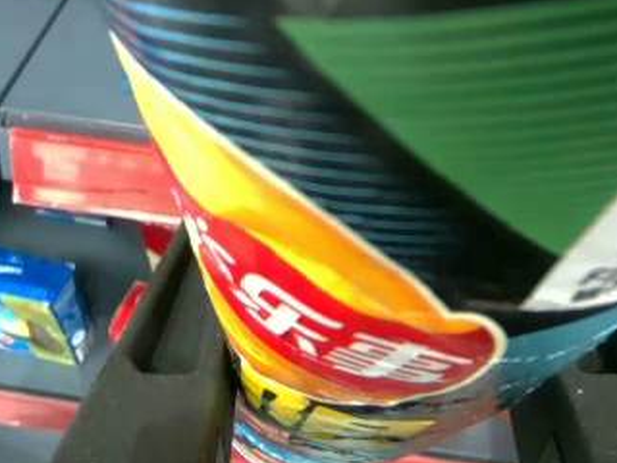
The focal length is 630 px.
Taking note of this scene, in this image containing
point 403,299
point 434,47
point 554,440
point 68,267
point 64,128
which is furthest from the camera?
point 68,267

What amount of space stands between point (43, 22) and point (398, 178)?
1.252 feet

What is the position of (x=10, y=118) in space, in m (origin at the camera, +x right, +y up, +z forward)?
(-0.157, 0.060, 0.331)

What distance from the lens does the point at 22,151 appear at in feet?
1.080

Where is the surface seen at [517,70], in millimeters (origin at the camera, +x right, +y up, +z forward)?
(13, 10, 39)

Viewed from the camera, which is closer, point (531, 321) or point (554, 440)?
point (531, 321)

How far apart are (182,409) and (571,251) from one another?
52mm

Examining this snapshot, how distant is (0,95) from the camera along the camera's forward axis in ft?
1.107

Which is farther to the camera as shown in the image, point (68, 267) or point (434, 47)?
point (68, 267)

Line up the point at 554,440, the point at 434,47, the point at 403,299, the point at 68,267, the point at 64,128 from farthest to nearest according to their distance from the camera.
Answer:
the point at 68,267 > the point at 64,128 > the point at 554,440 > the point at 403,299 > the point at 434,47

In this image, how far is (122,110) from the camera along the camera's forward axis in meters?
0.333

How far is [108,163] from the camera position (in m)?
0.325

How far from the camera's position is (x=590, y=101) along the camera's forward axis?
0.130ft

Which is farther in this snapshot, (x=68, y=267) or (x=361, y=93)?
(x=68, y=267)

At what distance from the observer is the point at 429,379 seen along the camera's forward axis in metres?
0.073

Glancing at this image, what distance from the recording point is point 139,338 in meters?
0.090

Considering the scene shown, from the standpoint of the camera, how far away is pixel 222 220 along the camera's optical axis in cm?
5.9

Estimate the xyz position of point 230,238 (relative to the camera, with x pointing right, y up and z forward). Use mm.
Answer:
(-7, -1, 61)

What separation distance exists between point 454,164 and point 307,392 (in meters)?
0.045

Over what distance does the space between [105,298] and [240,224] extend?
699 mm

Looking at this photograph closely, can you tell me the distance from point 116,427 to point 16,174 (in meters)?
0.295

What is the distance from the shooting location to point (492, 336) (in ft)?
0.212

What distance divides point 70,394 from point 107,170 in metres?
0.473
